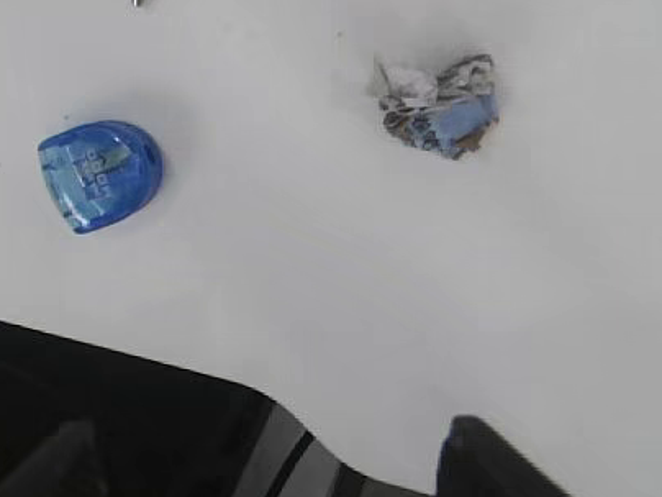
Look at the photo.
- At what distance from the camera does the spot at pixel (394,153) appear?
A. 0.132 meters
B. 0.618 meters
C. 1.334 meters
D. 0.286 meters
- D.
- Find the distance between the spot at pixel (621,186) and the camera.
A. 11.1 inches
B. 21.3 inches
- A.
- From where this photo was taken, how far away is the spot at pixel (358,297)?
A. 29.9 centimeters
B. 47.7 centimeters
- A.
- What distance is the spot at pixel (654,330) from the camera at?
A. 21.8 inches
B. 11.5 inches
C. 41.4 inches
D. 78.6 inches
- B.
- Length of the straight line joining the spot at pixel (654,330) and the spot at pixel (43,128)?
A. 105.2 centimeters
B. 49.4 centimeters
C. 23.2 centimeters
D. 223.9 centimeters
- C.
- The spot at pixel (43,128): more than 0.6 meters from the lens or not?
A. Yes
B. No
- B.
